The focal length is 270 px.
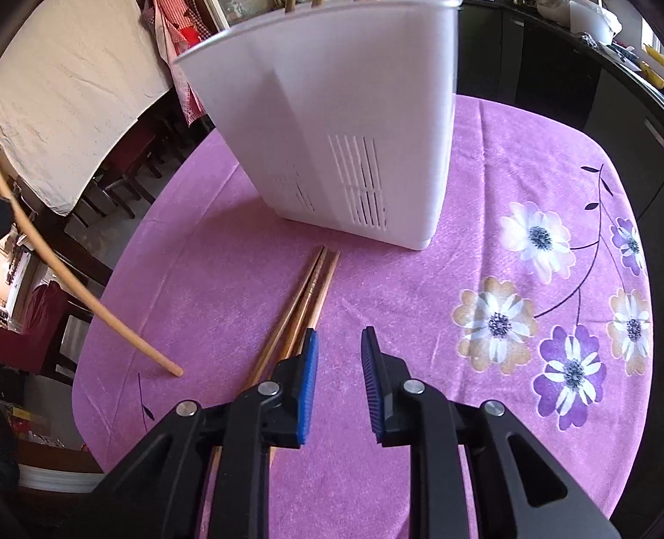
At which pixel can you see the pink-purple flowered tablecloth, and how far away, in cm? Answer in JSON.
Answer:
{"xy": [490, 169], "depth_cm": 20.5}

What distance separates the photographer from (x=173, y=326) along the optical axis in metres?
0.205

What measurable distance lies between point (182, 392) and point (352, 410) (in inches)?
5.36

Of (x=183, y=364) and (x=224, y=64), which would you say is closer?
(x=224, y=64)

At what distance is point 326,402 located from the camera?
15.1 cm

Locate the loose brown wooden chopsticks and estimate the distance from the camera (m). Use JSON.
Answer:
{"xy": [303, 299], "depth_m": 0.186}

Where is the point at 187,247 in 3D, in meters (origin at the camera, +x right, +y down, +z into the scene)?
(-0.148, -0.023, 0.245)

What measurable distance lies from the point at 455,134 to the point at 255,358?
0.283 meters

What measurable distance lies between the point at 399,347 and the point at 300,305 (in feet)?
0.237

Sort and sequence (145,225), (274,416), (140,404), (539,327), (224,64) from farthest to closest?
(145,225) → (140,404) → (539,327) → (224,64) → (274,416)

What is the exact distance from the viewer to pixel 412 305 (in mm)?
168

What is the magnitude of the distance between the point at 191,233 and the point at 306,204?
14.9 cm

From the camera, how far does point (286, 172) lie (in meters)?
0.160

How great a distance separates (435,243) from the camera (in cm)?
18.6

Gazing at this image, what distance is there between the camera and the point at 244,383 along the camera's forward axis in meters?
0.168

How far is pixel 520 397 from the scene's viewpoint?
0.398 ft

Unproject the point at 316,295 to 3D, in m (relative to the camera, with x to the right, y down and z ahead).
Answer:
(-0.011, 0.018, 0.187)

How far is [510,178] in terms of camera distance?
19.6 centimetres

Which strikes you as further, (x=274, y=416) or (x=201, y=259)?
(x=201, y=259)
